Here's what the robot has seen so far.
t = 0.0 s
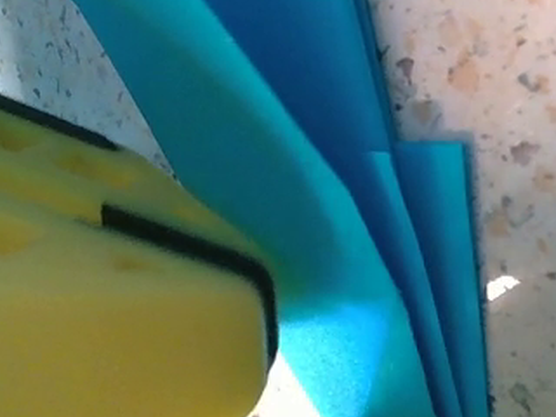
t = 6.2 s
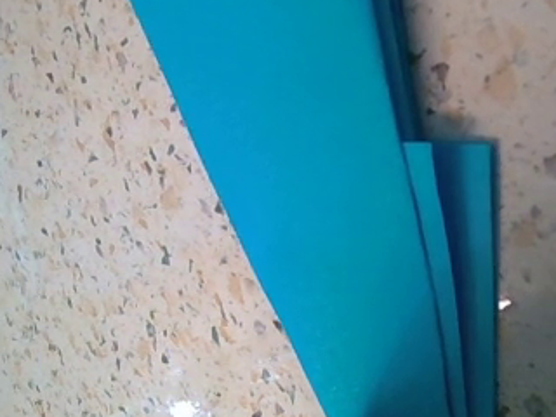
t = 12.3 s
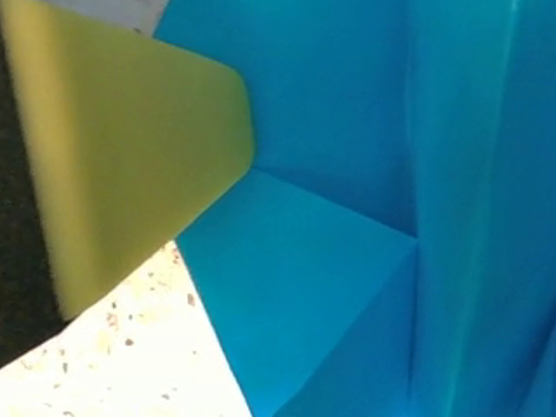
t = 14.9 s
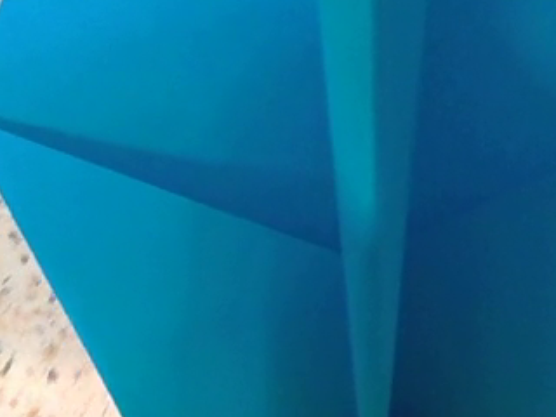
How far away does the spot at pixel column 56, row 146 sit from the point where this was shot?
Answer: 8.3 cm
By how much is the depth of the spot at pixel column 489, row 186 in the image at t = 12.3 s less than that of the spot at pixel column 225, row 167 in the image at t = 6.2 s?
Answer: 2.5 cm
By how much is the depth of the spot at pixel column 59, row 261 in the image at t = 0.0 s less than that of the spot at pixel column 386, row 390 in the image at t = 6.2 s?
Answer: 2.4 cm
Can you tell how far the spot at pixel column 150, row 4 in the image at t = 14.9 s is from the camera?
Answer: 8.0 cm
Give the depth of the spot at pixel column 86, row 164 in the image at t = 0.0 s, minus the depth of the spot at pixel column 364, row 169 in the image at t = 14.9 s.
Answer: 2.2 cm
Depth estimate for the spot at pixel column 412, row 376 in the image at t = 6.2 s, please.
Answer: 8.3 cm
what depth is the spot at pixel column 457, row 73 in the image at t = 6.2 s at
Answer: 7.2 cm
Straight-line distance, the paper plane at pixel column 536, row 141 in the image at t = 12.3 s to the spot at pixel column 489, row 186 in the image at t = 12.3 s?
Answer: 0.8 cm
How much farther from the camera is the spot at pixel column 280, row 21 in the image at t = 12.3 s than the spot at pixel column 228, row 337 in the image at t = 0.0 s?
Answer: 2.4 cm
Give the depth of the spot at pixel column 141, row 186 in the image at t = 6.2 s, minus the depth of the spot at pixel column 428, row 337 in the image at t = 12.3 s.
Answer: 3.6 cm
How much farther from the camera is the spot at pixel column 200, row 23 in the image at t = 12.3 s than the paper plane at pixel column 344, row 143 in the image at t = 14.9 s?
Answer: 2.6 cm
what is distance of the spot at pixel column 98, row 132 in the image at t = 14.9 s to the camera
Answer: 8.4 cm
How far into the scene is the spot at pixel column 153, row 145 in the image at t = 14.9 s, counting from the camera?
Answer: 8.4 cm
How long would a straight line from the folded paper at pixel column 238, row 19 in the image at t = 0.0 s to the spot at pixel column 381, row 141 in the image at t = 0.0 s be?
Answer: 2.3 cm
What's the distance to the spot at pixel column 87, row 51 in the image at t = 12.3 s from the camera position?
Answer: 7.6 cm
